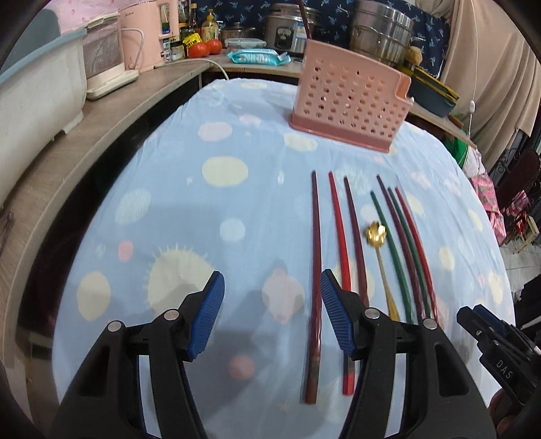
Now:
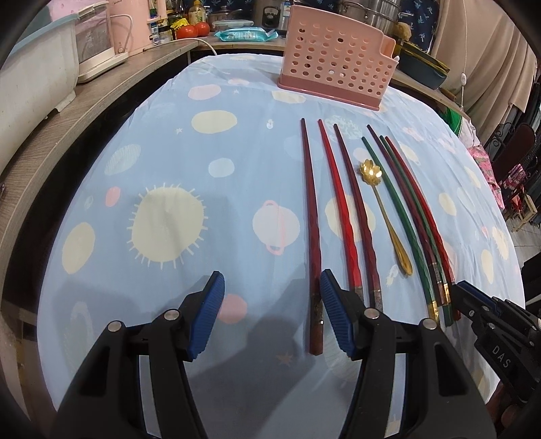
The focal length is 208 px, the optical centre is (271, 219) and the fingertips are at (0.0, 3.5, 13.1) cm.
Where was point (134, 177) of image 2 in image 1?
[146, 232]
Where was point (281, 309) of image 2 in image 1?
[283, 365]
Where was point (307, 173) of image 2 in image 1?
[315, 237]
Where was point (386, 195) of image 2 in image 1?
[388, 256]
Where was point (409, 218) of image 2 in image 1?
[407, 280]
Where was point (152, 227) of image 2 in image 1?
[168, 290]
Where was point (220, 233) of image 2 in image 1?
[231, 299]
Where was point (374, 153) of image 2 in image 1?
[381, 209]
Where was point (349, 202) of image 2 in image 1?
[352, 269]
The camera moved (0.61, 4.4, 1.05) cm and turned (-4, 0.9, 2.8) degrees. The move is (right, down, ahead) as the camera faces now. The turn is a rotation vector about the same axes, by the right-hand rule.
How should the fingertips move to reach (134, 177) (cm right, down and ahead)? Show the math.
Match in image 1: (146, 232)
Lens distortion: too large to triangulate
Depth by eye ≈ 16.0 cm
Right of the camera ≈ -12.6 cm
Down from the camera ≈ -3.9 cm
From the fingertips = (right, down, depth) - fingertips = (-12.6, -3.9, 16.0) - (0.0, 3.5, 13.1) = (-12.6, -7.4, 2.9) cm
Between the fingers? no
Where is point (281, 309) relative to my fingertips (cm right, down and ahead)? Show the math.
Match in image 1: (283, 365)
Lens distortion: too large to triangulate
Depth by eye ≈ 11.9 cm
Right of the camera ≈ 0.6 cm
Down from the camera ≈ 5.5 cm
From the fingertips = (right, down, depth) - fingertips = (0.6, 5.5, 11.9) - (0.0, 3.5, 13.1) = (0.6, 2.0, -1.2) cm
Between the fingers? maybe
